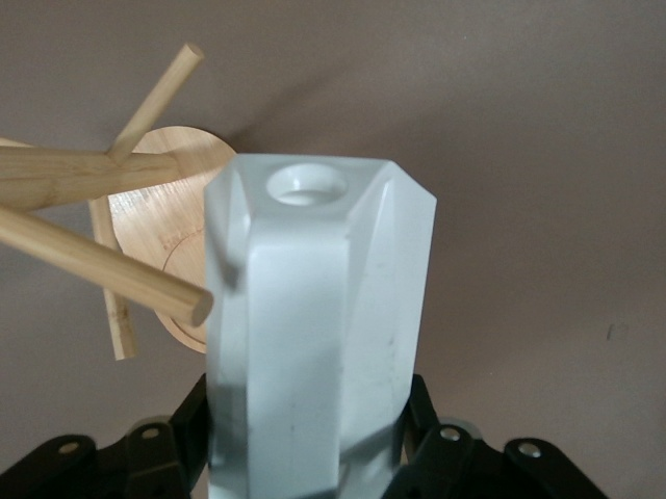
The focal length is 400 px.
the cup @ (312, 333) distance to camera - 9.3 cm
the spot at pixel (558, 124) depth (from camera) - 39.1 cm
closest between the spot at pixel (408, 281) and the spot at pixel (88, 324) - the spot at pixel (408, 281)
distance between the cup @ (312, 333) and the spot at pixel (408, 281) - 4.2 cm
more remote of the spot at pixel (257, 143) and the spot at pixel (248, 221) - the spot at pixel (257, 143)
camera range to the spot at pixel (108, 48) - 32.7 cm
